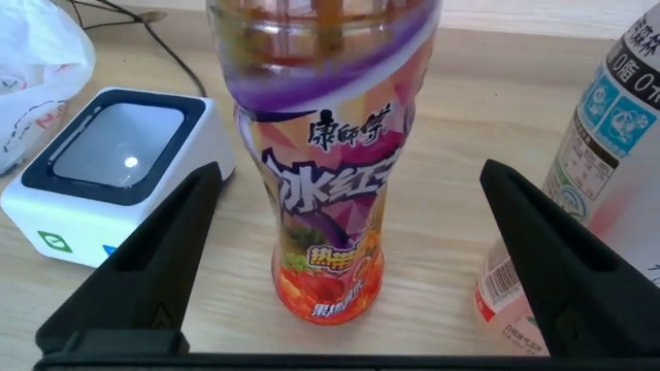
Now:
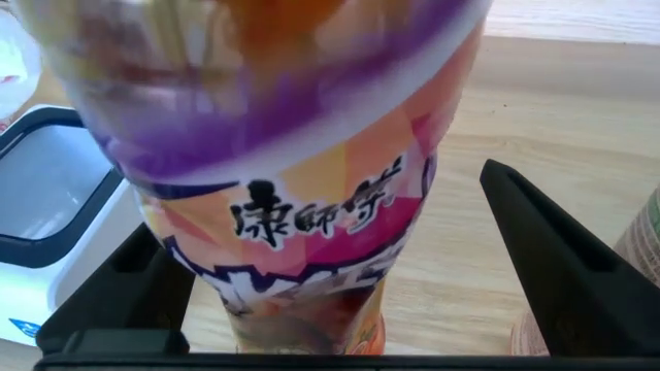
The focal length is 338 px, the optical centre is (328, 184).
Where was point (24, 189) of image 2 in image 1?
[104, 152]
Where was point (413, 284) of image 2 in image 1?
[408, 236]
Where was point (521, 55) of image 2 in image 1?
[513, 49]
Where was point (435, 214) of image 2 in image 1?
[429, 183]
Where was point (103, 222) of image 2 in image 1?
[172, 174]
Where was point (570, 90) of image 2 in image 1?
[554, 81]
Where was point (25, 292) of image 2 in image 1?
[120, 222]
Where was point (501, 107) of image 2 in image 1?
[491, 96]
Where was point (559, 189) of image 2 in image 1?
[535, 165]
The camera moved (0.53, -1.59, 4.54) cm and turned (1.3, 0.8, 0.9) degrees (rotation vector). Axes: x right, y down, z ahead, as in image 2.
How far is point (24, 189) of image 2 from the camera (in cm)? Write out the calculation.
Match in image 1: (104, 152)
Lens distortion: small
Corrected for the turn = (104, 152) rotated by (-1.3, -0.8, -0.9) degrees = (97, 163)
Shift in x = 97 - 24 = 73 px
Pixels from centre = 97 - 328 = -231 px
Depth = (focal length × move right - pixels from centre × move ahead) / shift = (338 × 0.53 - (-231) × 4.54) / 73 = (179.14 - (-1048.74)) / 73 = 1227.88 / 73 = 16.8 cm
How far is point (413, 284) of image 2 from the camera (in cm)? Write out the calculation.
Match in image 1: (408, 236)
Lens distortion: small
Corrected for the turn = (408, 236) rotated by (-1.3, -0.8, -0.9) degrees = (404, 242)
Shift in y = 242 - 284 = -42 px
Pixels from centre = 242 - 184 = 58 px
Depth = (focal length × move down - pixels from centre × move ahead) / shift = (338 × (-1.59) - 58 × 4.54) / (-42) = (-537.42 - 263.32) / (-42) = -800.74 / (-42) = 19.1 cm
